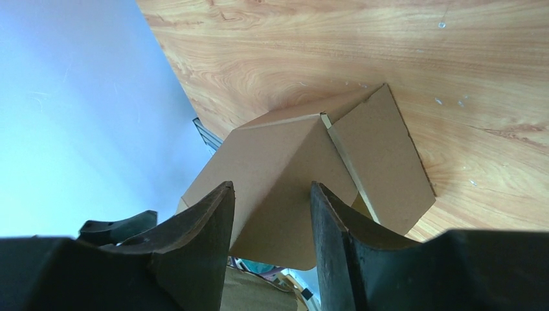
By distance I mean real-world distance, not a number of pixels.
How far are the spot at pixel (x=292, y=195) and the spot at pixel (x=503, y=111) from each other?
4.2 inches.
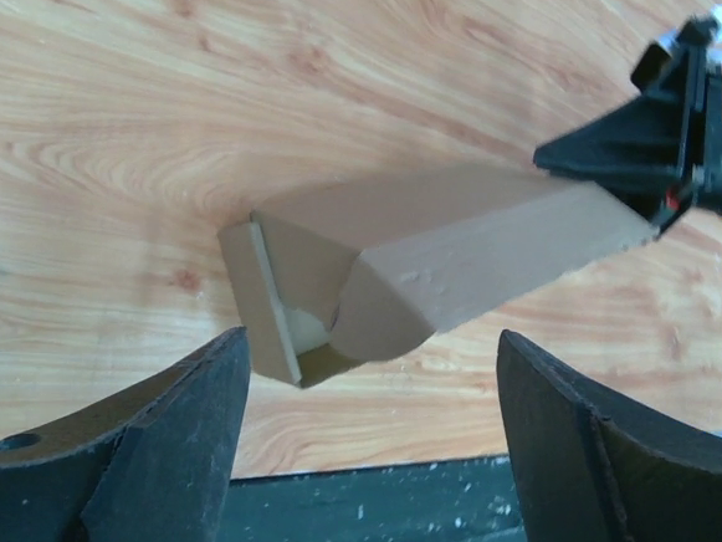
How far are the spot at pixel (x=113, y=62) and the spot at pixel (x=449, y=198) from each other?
7.7 inches.
